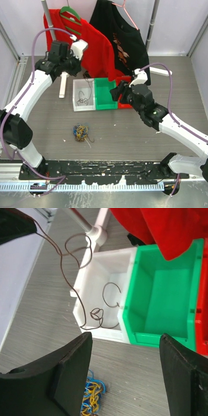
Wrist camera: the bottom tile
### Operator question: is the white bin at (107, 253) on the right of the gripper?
nope

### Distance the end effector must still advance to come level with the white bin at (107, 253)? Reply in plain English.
The remaining forward travel before the fingers are even with the white bin at (107, 253) is 26.7 centimeters.

